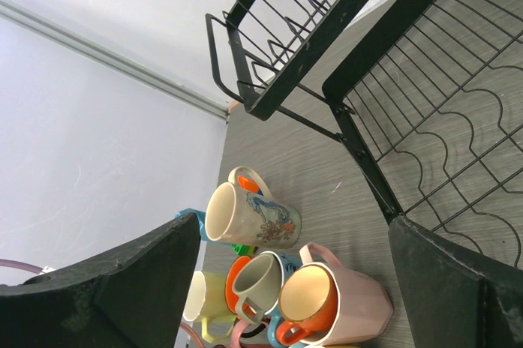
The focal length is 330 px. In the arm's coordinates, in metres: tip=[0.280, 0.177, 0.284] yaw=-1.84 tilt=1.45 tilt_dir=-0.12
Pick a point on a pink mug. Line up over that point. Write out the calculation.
Pink mug: at (364, 305)
Spot straight below the gripper: (503, 293)
Error right in the picture: about -0.117 m
Error up in the picture: about -0.004 m
Picture right, in the arm's axes = (cos(yaw), sin(yaw)) = (cos(-1.84), sin(-1.84)) = (-0.266, -0.964)
Picture up, in the arm's axes = (-sin(yaw), cos(yaw)) = (0.964, -0.266)
Move = error right * picture right + error up * picture up = -0.117 * (-0.266, -0.964) + (-0.004) * (0.964, -0.266) = (0.027, 0.114) m
New position = tip + move = (0.280, 0.177) + (0.027, 0.114) = (0.307, 0.291) m
Length of the move = sqrt(0.027^2 + 0.114^2) = 0.117 m
Already lined up (within 0.02 m)? 0.117 >= 0.02, so no
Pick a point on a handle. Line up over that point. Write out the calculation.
Handle: at (311, 247)
Spot straight below the gripper: (503, 293)
Error right in the picture: about -0.175 m
Error up in the picture: about 0.069 m
Picture right, in the arm's axes = (cos(yaw), sin(yaw)) = (cos(-1.84), sin(-1.84)) = (-0.266, -0.964)
Picture up, in the arm's axes = (-sin(yaw), cos(yaw)) = (0.964, -0.266)
Move = error right * picture right + error up * picture up = -0.175 * (-0.266, -0.964) + 0.069 * (0.964, -0.266) = (0.113, 0.150) m
New position = tip + move = (0.280, 0.177) + (0.113, 0.150) = (0.393, 0.327) m
Length of the move = sqrt(0.113^2 + 0.150^2) = 0.188 m
Already lined up (within 0.02 m)? 0.188 >= 0.02, so no
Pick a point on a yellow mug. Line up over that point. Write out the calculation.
Yellow mug: at (207, 310)
Spot straight below the gripper: (503, 293)
Error right in the picture: about -0.401 m
Error up in the picture: about 0.016 m, ignoring height (the point only appears below the landing spot because of the viewpoint)
Picture right, in the arm's axes = (cos(yaw), sin(yaw)) = (cos(-1.84), sin(-1.84)) = (-0.266, -0.964)
Picture up, in the arm's axes = (-sin(yaw), cos(yaw)) = (0.964, -0.266)
Move = error right * picture right + error up * picture up = -0.401 * (-0.266, -0.964) + 0.016 * (0.964, -0.266) = (0.122, 0.382) m
New position = tip + move = (0.280, 0.177) + (0.122, 0.382) = (0.402, 0.559) m
Length of the move = sqrt(0.122^2 + 0.382^2) = 0.401 m
Already lined up (within 0.02 m)? 0.401 >= 0.02, so no
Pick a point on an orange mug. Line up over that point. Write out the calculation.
Orange mug: at (309, 299)
Spot straight below the gripper: (503, 293)
Error right in the picture: about -0.144 m
Error up in the picture: about 0.000 m
Picture right, in the arm's axes = (cos(yaw), sin(yaw)) = (cos(-1.84), sin(-1.84)) = (-0.266, -0.964)
Picture up, in the arm's axes = (-sin(yaw), cos(yaw)) = (0.964, -0.266)
Move = error right * picture right + error up * picture up = -0.144 * (-0.266, -0.964) + 0.000 * (0.964, -0.266) = (0.038, 0.139) m
New position = tip + move = (0.280, 0.177) + (0.038, 0.139) = (0.318, 0.316) m
Length of the move = sqrt(0.038^2 + 0.139^2) = 0.144 m
Already lined up (within 0.02 m)? 0.144 >= 0.02, so no
